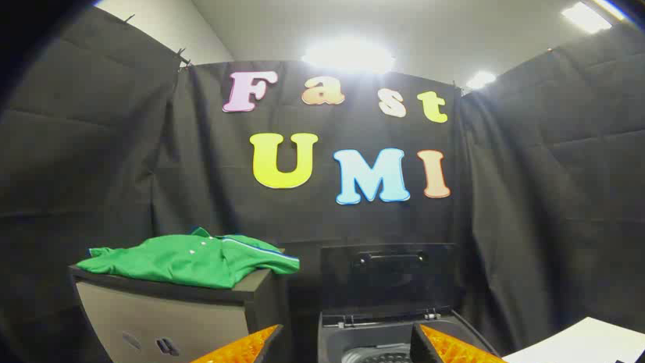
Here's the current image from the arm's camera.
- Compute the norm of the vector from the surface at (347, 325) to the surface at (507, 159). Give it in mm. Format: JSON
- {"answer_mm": 1155}
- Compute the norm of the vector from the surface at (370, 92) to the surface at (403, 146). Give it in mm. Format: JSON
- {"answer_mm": 423}
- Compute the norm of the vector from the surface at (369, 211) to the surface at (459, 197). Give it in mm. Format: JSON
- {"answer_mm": 536}
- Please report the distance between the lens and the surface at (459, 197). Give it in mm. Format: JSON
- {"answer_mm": 1256}
